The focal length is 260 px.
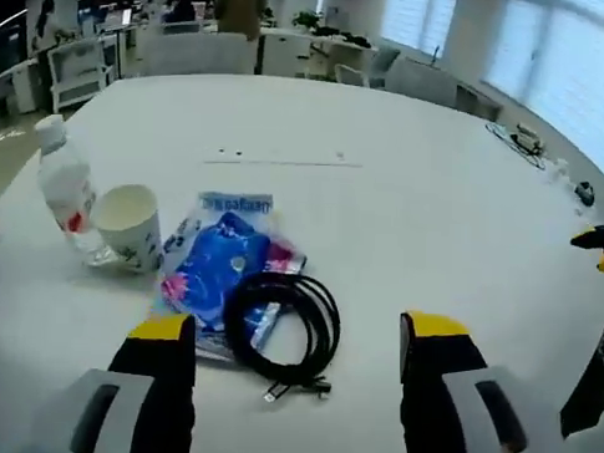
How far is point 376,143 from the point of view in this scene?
57.5 centimetres

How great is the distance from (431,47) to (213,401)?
3.678 m

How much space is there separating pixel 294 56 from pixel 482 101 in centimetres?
214.4

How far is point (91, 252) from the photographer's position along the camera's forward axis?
0.820 ft

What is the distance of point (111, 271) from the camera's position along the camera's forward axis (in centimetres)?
24.2

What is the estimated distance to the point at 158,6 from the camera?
209.8 cm

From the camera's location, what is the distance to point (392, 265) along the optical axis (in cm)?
32.7

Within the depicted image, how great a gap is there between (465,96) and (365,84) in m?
0.921

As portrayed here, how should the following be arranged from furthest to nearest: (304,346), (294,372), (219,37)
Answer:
1. (219,37)
2. (304,346)
3. (294,372)

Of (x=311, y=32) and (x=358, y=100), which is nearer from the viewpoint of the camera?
(x=358, y=100)

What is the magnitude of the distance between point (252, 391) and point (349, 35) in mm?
3812

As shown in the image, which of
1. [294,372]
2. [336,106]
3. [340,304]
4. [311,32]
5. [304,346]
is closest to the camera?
[294,372]

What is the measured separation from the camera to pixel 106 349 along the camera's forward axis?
0.183m

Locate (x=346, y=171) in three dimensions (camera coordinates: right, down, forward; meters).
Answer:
(0.082, -0.100, 0.465)

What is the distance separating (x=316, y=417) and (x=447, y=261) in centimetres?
28.0

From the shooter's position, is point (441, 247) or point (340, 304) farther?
point (441, 247)

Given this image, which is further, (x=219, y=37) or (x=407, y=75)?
(x=407, y=75)

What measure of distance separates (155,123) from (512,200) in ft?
2.981

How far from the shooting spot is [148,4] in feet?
6.550

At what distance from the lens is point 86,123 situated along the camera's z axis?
456 millimetres

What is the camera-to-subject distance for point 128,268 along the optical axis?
239 millimetres

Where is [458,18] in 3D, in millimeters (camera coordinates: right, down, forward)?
(1814, -2284, 1848)

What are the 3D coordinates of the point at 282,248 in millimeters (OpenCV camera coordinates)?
(-22, 24, 289)
